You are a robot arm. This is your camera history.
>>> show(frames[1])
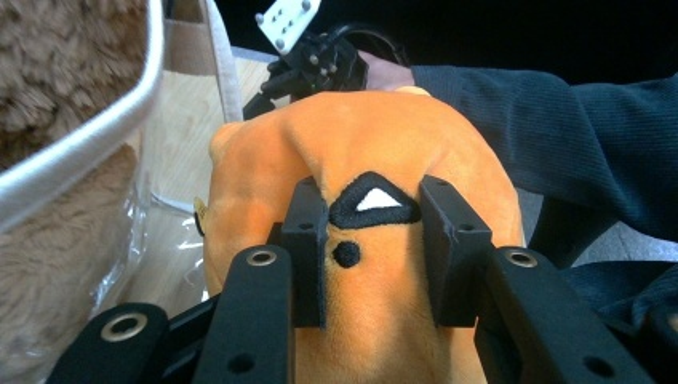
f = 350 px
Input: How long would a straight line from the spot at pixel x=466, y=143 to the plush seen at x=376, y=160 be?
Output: 0.039 meters.
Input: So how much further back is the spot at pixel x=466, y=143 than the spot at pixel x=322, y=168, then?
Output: 0.024 meters.
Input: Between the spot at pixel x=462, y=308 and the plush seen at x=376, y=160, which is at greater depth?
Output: The plush seen at x=376, y=160.
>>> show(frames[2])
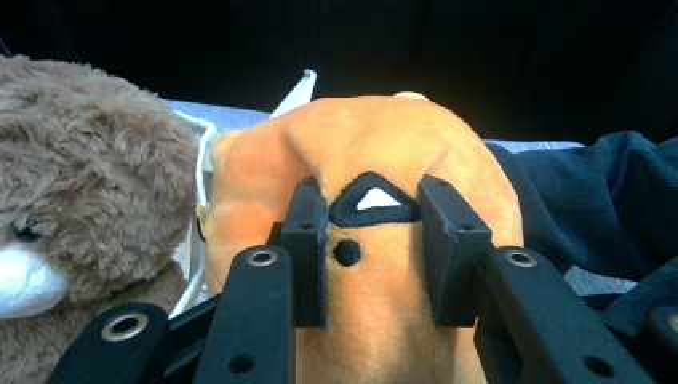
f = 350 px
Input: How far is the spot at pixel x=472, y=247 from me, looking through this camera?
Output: 0.078 meters.
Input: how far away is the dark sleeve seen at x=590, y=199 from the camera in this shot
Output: 0.358 meters.
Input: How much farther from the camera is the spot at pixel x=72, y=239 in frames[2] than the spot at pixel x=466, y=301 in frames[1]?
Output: 0.070 meters.
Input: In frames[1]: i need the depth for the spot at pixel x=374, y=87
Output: 0.315 meters.
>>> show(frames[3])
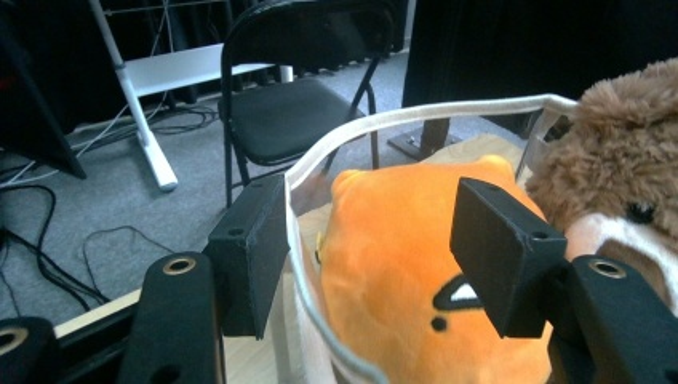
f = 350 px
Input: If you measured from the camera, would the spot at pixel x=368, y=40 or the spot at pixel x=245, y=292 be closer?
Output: The spot at pixel x=245, y=292.
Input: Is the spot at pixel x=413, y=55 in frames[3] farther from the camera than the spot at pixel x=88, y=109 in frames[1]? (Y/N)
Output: Y.
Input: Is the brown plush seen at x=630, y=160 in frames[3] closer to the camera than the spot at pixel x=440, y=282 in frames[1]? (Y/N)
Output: N.
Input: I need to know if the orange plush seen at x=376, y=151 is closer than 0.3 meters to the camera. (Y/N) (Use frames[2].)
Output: Y.
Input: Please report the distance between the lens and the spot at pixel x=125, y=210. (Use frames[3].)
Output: 1.310 meters.
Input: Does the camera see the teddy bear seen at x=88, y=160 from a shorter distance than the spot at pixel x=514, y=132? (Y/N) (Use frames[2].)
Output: Y.
